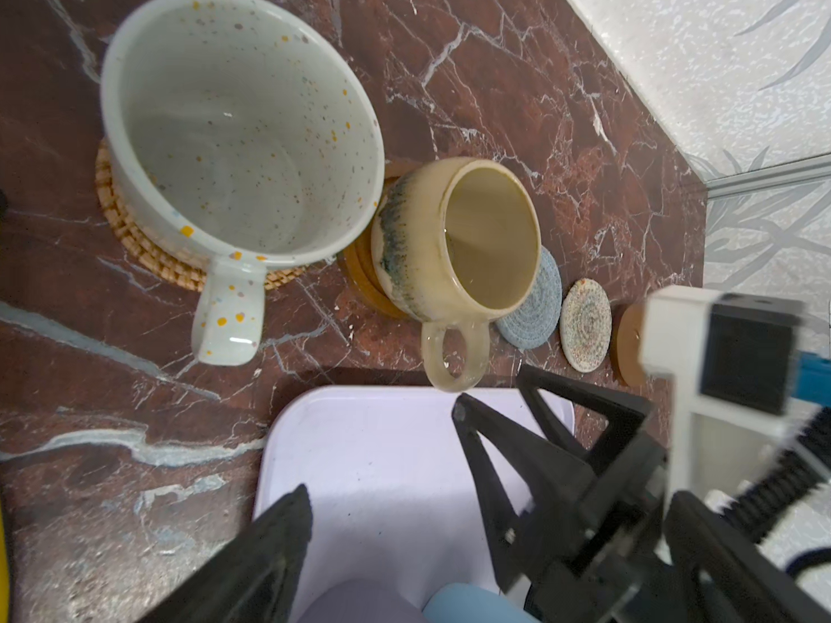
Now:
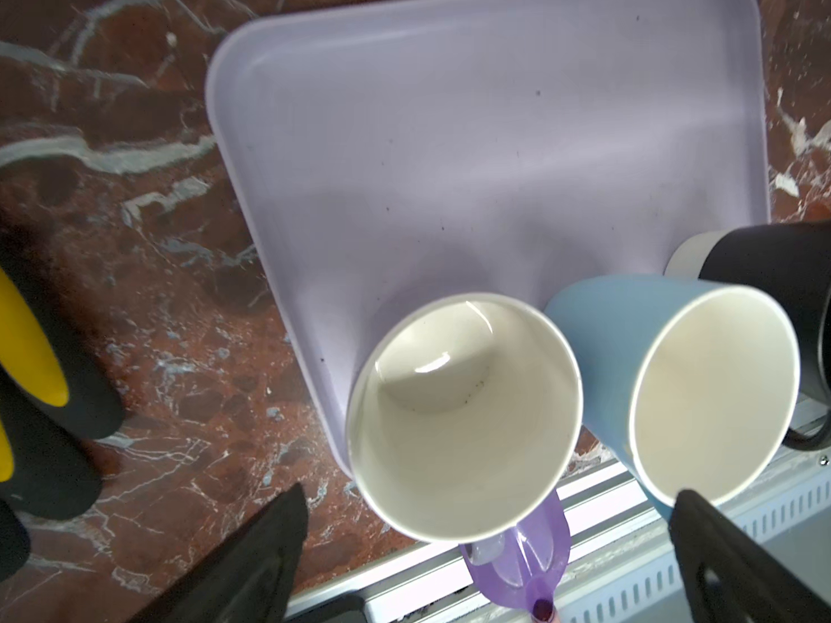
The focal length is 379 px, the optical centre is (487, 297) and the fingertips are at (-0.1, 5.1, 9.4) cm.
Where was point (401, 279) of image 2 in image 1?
[337, 575]
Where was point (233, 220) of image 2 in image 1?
[230, 514]
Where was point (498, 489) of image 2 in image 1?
out of view
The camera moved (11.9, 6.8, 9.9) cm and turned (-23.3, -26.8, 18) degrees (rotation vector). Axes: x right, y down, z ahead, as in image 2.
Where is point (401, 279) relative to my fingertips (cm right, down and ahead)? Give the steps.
Match in image 1: (337, 575)
Lens distortion: small
Corrected for the turn = (337, 575) rotated by (23.3, 26.8, -18) degrees = (583, 381)
Shift in x = 583 - 401 = 182 px
Pixels from centre = 583 - 487 = 96 px
Depth = (focal length * move right - pixels from centre * move ahead) / shift = (379 * 11.9 - 96 * 9.9) / 182 = (4510.1 - 950.4) / 182 = 3559.7 / 182 = 19.6 cm
Right of the camera = (x - centre x) * depth / focal length = (401 - 487) * 19.6 / 379 = -4.4 cm
Down from the camera = (y - centre y) * depth / focal length = (279 - 297) * 19.6 / 379 = -0.9 cm
From the fingertips = (right, down, depth) - fingertips = (-4.4, -0.9, 19.6) - (-0.1, 5.1, 9.4) = (-4.3, -6.0, 10.2) cm
Between the fingers? no
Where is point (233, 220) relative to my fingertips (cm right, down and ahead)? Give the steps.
Match in image 1: (230, 514)
Lens distortion: small
Corrected for the turn = (230, 514) rotated by (23.3, 26.8, -18) degrees = (491, 351)
Shift in x = 491 - 233 = 258 px
Pixels from centre = 491 - 487 = 4 px
Depth = (focal length * move right - pixels from centre * move ahead) / shift = (379 * 11.9 - 4 * 9.9) / 258 = (4510.1 - 39.6) / 258 = 4470.5 / 258 = 17.3 cm
Right of the camera ~ -11.6 cm
Down from the camera ~ -3.3 cm
From the fingertips = (right, down, depth) - fingertips = (-11.6, -3.3, 17.3) - (-0.1, 5.1, 9.4) = (-11.5, -8.4, 7.9) cm
Between the fingers? no
